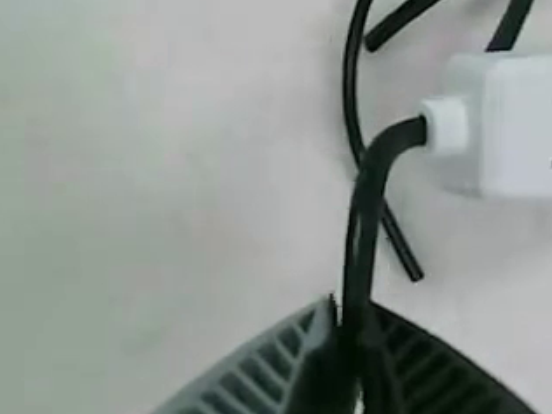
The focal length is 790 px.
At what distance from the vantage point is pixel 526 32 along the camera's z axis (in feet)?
0.580

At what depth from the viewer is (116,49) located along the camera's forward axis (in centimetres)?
21.3

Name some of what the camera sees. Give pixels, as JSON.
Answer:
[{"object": "black cord", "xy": [358, 227]}]

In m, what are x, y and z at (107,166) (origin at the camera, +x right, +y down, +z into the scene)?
(-0.044, -0.011, 0.216)

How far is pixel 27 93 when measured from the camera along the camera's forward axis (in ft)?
0.730

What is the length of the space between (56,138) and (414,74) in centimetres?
9.8

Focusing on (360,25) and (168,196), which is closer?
(360,25)

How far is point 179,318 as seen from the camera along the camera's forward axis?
8.37 inches

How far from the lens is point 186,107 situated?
0.680ft

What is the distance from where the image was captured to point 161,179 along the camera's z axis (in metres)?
0.211

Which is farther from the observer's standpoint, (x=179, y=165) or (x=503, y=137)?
(x=179, y=165)

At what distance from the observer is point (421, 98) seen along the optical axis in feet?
0.610

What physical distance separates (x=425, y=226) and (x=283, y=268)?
0.125 ft

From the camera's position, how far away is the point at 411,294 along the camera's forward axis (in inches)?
7.52

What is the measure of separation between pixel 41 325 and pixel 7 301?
0.039 feet

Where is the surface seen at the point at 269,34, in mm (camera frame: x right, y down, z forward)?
(-2, -43, 198)

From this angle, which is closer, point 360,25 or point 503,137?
point 503,137
